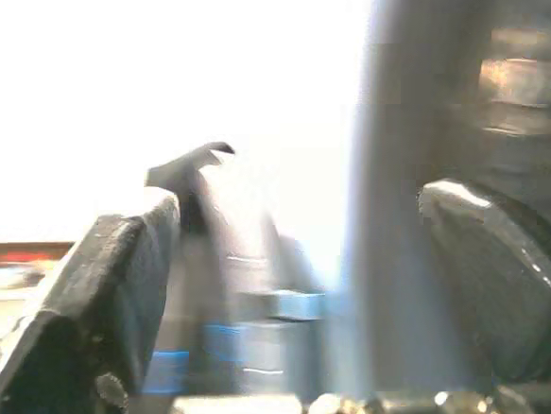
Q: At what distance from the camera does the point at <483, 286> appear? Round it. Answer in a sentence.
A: The camera sees the point at <483, 286> at a depth of 8 centimetres.
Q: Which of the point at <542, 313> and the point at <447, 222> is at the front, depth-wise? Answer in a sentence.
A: From the camera's viewpoint, the closer of the point at <542, 313> and the point at <447, 222> is the point at <542, 313>.
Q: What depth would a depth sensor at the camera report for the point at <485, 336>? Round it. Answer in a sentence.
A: The point at <485, 336> is at a depth of 8 centimetres.
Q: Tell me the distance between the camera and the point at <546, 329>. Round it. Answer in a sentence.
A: The depth at the point at <546, 329> is 6 centimetres.
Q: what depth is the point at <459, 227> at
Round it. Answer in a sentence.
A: Along the camera's viewing axis, the point at <459, 227> is 8 centimetres out.
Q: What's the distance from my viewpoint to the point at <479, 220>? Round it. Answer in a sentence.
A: The point at <479, 220> is at a depth of 7 centimetres.
